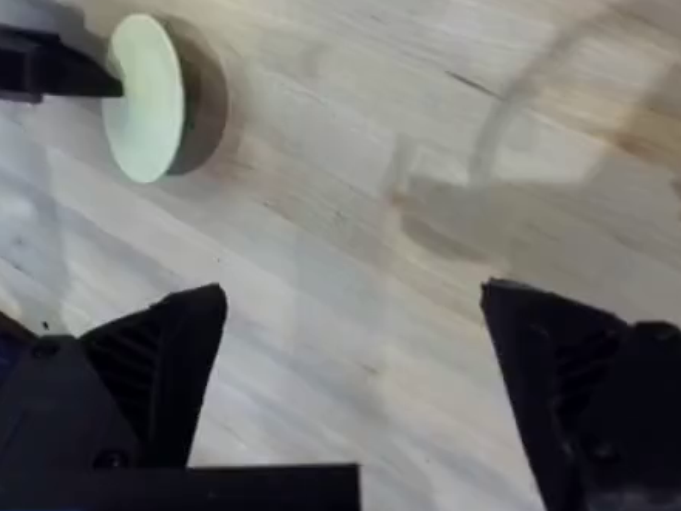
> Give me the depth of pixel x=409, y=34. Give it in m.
The camera is 0.340 meters from pixel x=409, y=34.
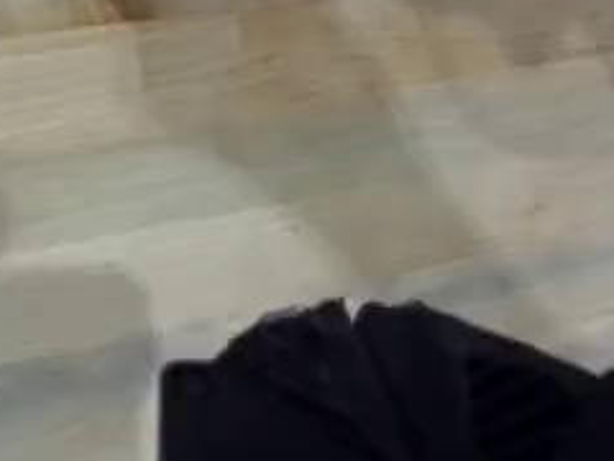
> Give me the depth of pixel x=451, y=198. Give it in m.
The camera is 0.495 meters from pixel x=451, y=198.
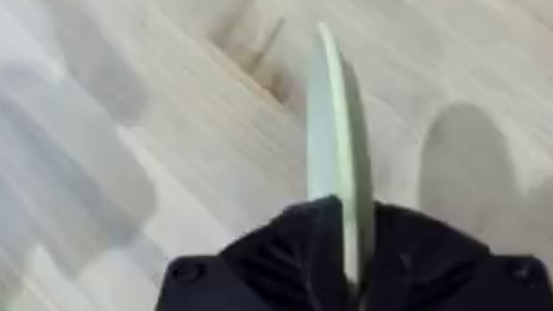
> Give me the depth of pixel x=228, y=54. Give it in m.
The camera is 0.485 meters from pixel x=228, y=54.
